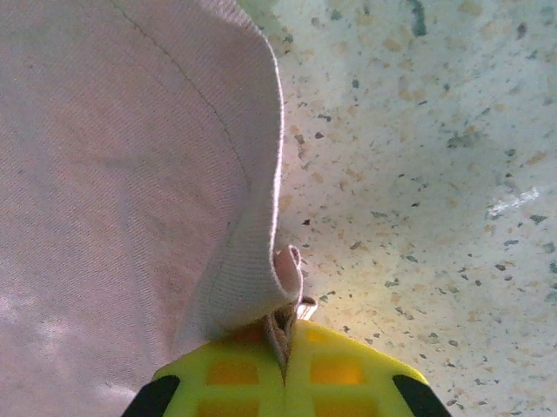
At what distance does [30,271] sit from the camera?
120mm

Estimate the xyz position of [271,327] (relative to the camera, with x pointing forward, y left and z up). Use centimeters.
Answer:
(8.5, 0.2, -2.9)

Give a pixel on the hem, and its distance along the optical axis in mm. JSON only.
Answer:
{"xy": [261, 287], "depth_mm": 83}

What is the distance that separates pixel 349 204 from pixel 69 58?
0.07m

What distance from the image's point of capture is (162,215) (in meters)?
0.09

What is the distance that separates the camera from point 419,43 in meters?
0.06

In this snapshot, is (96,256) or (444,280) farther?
(96,256)

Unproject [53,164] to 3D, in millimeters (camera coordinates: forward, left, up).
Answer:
(93, 63, 13)

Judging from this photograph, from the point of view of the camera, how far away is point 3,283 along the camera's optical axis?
0.13 meters

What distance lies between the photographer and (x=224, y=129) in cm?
7.7

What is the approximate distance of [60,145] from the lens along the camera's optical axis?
9.0 cm

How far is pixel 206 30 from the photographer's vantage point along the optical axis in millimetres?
68

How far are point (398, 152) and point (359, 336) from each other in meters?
0.06

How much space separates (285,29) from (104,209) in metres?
0.07

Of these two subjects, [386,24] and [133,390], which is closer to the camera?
[386,24]

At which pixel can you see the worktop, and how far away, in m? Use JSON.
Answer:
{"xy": [418, 174], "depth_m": 0.073}

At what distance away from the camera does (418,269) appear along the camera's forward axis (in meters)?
0.08

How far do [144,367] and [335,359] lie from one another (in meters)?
0.09
